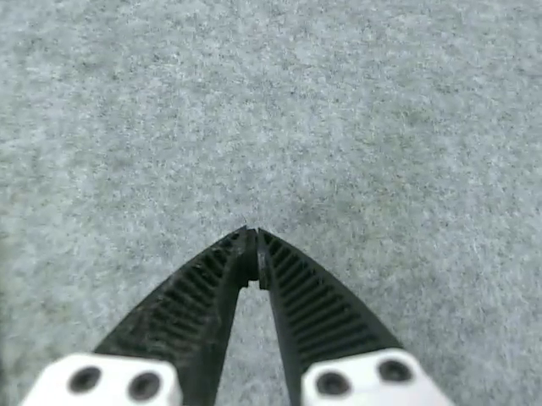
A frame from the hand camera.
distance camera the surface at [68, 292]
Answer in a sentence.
From the lens, the surface at [68, 292] is about 16.5 cm away.

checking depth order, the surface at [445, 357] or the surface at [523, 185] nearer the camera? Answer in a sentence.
The nearer to the camera, of the surface at [445, 357] and the surface at [523, 185], is the surface at [445, 357].

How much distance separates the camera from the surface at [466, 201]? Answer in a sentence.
In camera coordinates, the surface at [466, 201] has a depth of 20.8 cm.

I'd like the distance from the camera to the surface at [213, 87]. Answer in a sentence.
Looking through the camera, the surface at [213, 87] is about 20.5 cm away.

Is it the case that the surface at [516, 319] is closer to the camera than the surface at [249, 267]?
no

